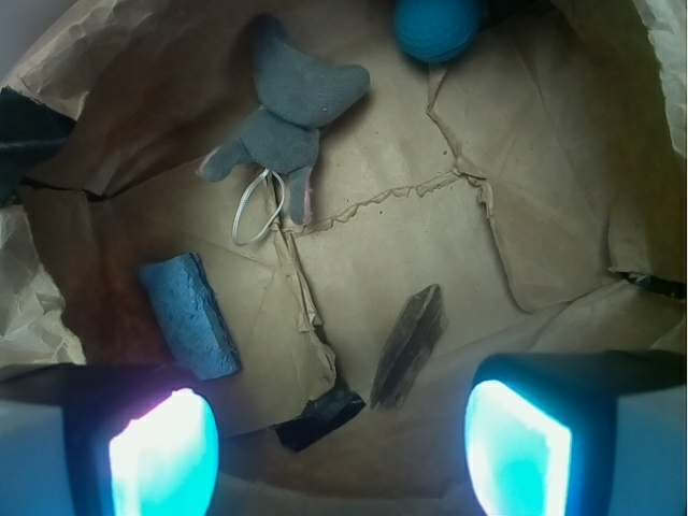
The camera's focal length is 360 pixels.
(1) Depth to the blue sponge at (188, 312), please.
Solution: 181mm
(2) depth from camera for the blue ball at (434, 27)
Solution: 152mm
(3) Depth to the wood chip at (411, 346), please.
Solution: 190mm
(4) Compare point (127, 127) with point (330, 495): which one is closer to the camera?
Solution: point (127, 127)
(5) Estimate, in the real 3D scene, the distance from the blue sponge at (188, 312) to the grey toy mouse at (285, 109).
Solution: 111mm
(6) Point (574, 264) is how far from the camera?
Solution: 180mm
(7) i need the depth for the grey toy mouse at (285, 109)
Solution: 160mm
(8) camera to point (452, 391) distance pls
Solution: 191mm
